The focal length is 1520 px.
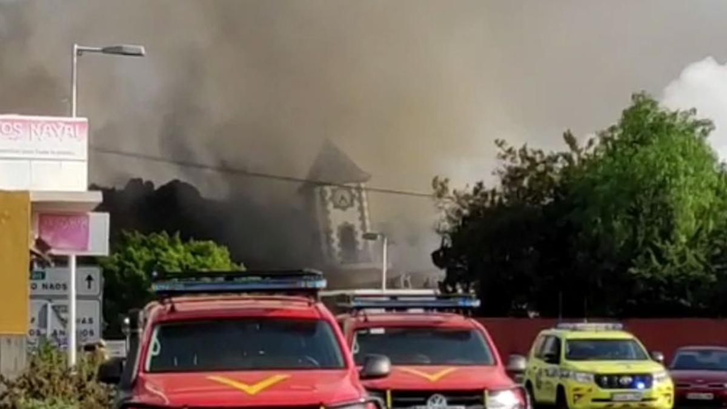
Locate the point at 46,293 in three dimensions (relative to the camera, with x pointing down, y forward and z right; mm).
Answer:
(1406, 24031, -5007)

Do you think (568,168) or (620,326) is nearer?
(620,326)

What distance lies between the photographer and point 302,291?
1238 centimetres

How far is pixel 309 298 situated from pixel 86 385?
8.26 m

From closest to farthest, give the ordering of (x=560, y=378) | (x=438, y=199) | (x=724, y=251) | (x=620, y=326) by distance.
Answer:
(x=560, y=378) < (x=620, y=326) < (x=724, y=251) < (x=438, y=199)

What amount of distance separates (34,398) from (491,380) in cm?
707

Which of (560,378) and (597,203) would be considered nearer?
(560,378)

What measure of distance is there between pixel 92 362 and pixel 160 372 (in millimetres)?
10577

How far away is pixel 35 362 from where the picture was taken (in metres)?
20.7

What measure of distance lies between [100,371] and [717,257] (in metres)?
47.2

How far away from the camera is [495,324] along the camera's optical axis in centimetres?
5050

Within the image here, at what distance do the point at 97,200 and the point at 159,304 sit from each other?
36.9 ft

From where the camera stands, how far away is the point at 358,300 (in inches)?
682

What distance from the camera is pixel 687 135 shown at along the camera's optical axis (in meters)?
58.3

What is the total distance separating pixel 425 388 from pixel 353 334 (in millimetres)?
1740

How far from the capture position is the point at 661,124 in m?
57.9

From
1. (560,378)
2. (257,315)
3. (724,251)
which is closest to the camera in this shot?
(257,315)

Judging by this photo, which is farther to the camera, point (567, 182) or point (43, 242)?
point (567, 182)

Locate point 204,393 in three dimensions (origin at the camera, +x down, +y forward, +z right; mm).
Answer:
(1261, 10156, -1061)

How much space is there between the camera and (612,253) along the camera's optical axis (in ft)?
192

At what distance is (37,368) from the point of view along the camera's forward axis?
66.1 ft

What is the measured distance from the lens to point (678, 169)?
2274 inches

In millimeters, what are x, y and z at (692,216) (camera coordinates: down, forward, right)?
(464, 58250, 12599)
